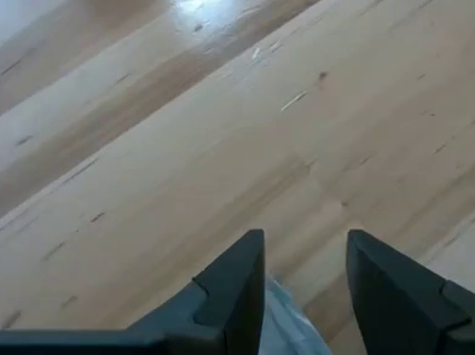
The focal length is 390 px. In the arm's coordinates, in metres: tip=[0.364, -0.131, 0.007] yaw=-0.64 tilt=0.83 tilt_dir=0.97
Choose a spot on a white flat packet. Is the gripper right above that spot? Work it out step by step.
White flat packet: at (290, 347)
Spot straight below the gripper: (311, 253)
Offset right in the image ≈ -0.006 m
Offset up in the image ≈ -0.025 m
Image right, in the arm's axes = (cos(yaw), sin(yaw)) = (cos(-0.64), sin(-0.64)) = (0.802, -0.597)
Image up, in the arm's axes = (-sin(yaw), cos(yaw)) = (0.597, 0.802)
Move = offset right * image right + offset up * image up = -0.006 * (0.802, -0.597) + (-0.025) * (0.597, 0.802) = (-0.020, -0.016) m
New position = tip + move = (0.364, -0.131) + (-0.020, -0.016) = (0.344, -0.147) m
Distance to move = sqrt((-0.020)^2 + (-0.016)^2) = 0.026 m
Lined up (within 0.02 m)? 0.026 >= 0.02, so no
